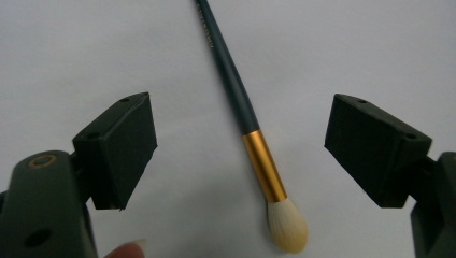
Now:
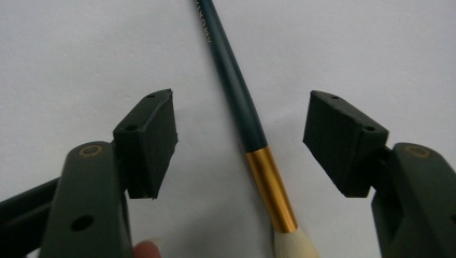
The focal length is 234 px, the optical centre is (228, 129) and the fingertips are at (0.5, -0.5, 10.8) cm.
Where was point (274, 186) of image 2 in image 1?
[267, 163]
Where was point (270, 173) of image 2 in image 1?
[263, 152]
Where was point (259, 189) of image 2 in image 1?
[254, 166]
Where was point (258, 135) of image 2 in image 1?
[252, 121]
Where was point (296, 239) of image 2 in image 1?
[286, 206]
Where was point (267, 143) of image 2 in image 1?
[259, 128]
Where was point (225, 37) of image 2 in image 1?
[224, 43]
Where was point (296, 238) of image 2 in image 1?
[286, 205]
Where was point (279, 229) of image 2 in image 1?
[271, 200]
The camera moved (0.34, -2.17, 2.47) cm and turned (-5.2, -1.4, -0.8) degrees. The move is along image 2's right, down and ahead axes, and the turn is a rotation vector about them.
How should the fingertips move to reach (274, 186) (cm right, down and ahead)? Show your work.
Same point in image 1: (267, 163)
Lens distortion: small
Without the rotation = (267, 163) rotated by (5.2, 1.4, 0.8) degrees = (272, 142)
Parallax in y = 142 - 186 = -44 px
Pixels from centre = 142 - 129 = 13 px
Depth = (focal length * move down - pixels from centre * move ahead) / parallax = (234 * (-2.17) - 13 * 2.47) / (-44) = (-507.78 - 32.11) / (-44) = -539.89 / (-44) = 12.3 cm
Right of the camera = (x - centre x) * depth / focal length = (274 - 228) * 12.3 / 234 = 2.4 cm
Down from the camera = (y - centre y) * depth / focal length = (186 - 129) * 12.3 / 234 = 3.0 cm
From the fingertips = (right, down, depth) - fingertips = (2.4, 3.0, 12.3) - (0.5, -0.5, 10.8) = (1.9, 3.5, 1.5) cm
Between the fingers? no
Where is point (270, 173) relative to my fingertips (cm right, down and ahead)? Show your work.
Same point in image 1: (263, 152)
Lens distortion: small
Without the rotation = (263, 152) rotated by (5.2, 1.4, 0.8) degrees = (269, 131)
Parallax in y = 131 - 173 = -42 px
Pixels from centre = 131 - 129 = 2 px
Depth = (focal length * move down - pixels from centre * move ahead) / parallax = (234 * (-2.17) - 2 * 2.47) / (-42) = (-507.78 - 4.94) / (-42) = -512.72 / (-42) = 12.2 cm
Right of the camera = (x - centre x) * depth / focal length = (270 - 228) * 12.2 / 234 = 2.2 cm
Down from the camera = (y - centre y) * depth / focal length = (173 - 129) * 12.2 / 234 = 2.3 cm
From the fingertips = (right, down, depth) - fingertips = (2.2, 2.3, 12.2) - (0.5, -0.5, 10.8) = (1.7, 2.8, 1.4) cm
Between the fingers? no
